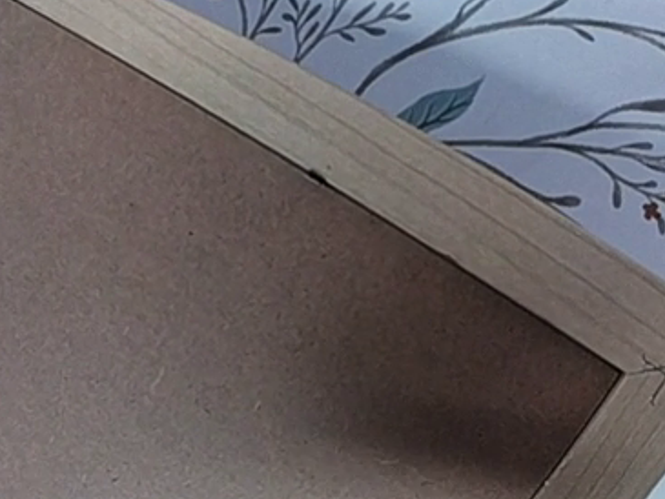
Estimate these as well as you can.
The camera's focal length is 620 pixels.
Looking through the camera, the spot at pixel (195, 155) is about 138 millimeters away.
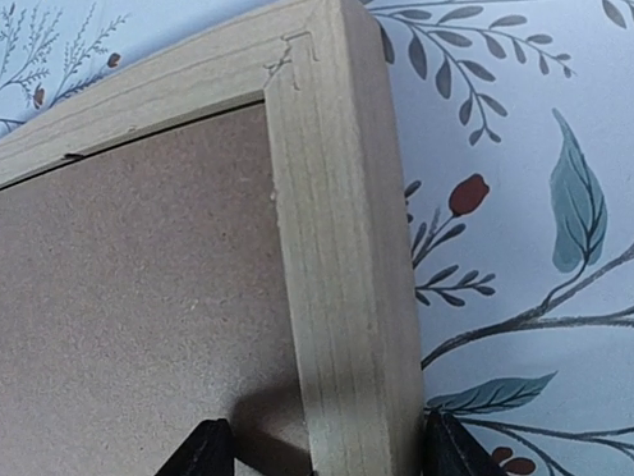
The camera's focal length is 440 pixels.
Looking through the camera, the spot at pixel (283, 201) is about 81 millimeters away.
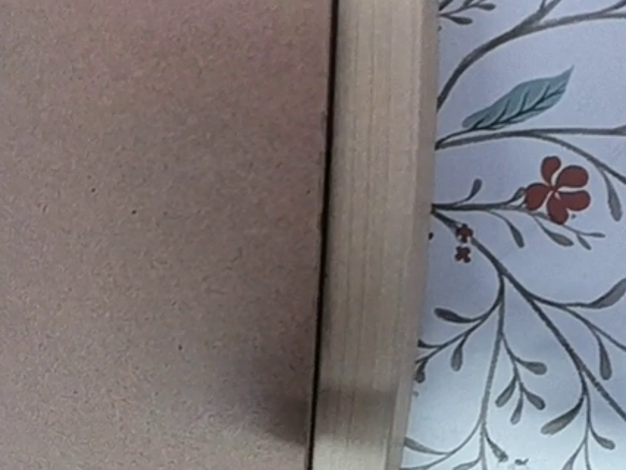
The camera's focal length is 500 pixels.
Looking through the camera, the spot at pixel (473, 143) is about 115 millimeters away.
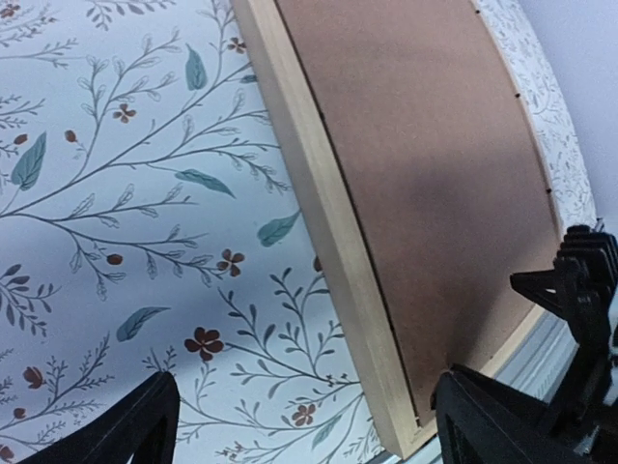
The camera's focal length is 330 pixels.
Looking through the camera, the spot at pixel (185, 47) is about 176 millimeters away.
